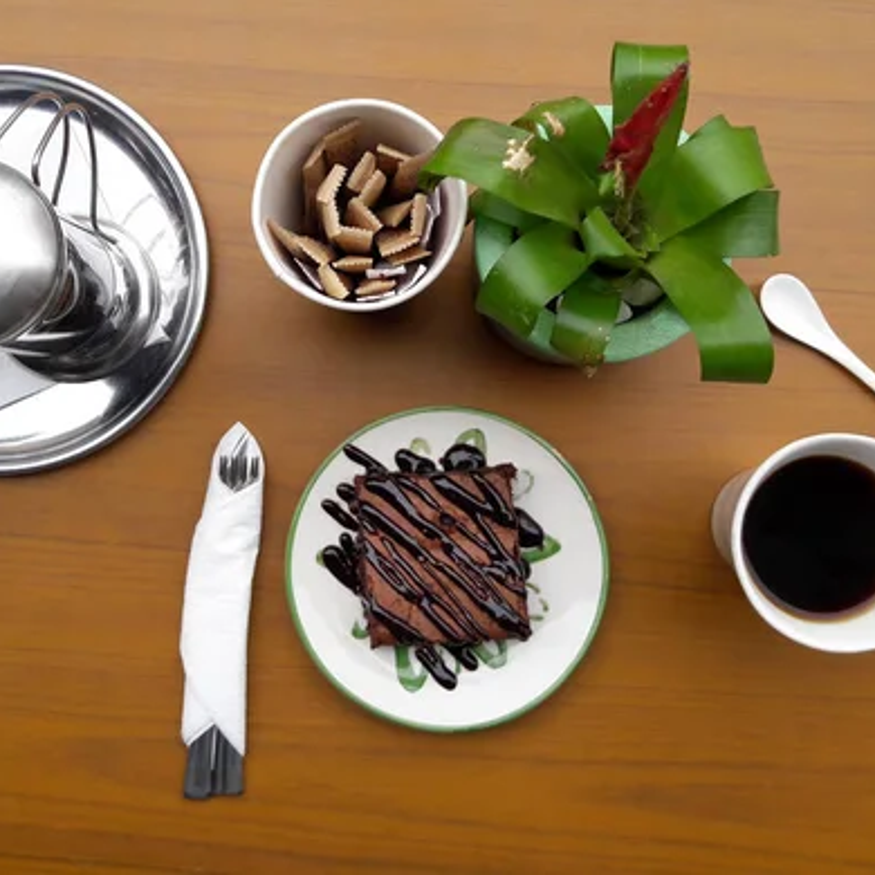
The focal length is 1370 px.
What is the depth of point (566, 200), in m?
0.616
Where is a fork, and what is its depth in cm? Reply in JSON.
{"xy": [214, 748], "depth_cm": 73.6}
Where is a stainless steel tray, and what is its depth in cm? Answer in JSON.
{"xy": [120, 200], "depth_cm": 76.3}
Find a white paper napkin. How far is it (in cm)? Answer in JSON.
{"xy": [220, 602], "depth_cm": 73.5}
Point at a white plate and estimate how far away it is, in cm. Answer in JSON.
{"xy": [548, 597], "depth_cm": 73.9}
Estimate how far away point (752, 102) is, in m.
0.760
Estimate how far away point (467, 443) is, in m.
0.740
